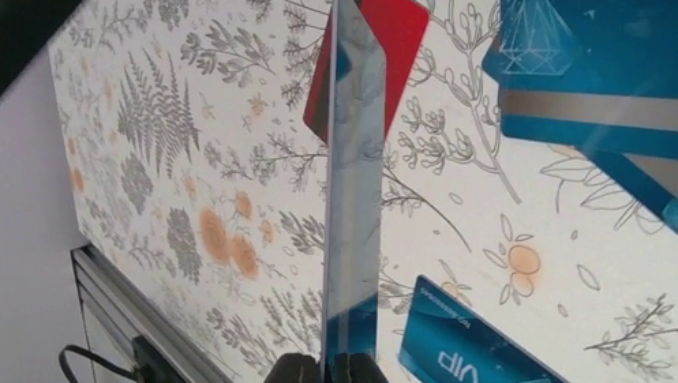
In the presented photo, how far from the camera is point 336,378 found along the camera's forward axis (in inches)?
3.25

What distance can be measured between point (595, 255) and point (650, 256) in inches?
0.68

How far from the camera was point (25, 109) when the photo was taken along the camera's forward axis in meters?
0.661

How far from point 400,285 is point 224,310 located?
19.9 cm

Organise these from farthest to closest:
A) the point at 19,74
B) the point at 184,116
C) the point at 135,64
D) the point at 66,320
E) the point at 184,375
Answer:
the point at 66,320 → the point at 184,375 → the point at 135,64 → the point at 184,116 → the point at 19,74

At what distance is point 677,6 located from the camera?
155 millimetres

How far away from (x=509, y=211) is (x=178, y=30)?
0.852 feet

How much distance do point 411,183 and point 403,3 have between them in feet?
0.243

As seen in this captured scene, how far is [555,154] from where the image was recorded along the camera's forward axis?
0.196m

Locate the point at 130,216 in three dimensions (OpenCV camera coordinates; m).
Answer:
(-0.195, 0.023, 0.543)

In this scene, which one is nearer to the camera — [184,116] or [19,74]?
[19,74]

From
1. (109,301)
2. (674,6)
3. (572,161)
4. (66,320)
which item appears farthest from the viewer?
(66,320)

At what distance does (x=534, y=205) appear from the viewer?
0.680ft

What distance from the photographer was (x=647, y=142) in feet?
0.560

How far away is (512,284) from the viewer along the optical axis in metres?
0.223

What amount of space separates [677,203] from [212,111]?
27.4cm

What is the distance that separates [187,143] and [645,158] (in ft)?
1.018

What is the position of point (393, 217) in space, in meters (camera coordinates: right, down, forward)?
(0.024, 0.011, 0.264)

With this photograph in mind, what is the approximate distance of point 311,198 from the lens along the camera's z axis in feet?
1.016

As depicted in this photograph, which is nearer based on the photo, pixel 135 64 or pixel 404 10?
pixel 404 10

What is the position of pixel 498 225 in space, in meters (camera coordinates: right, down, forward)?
(0.059, 0.013, 0.221)

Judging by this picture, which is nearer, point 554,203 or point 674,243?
point 674,243

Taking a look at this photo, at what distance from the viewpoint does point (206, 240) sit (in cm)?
42.7
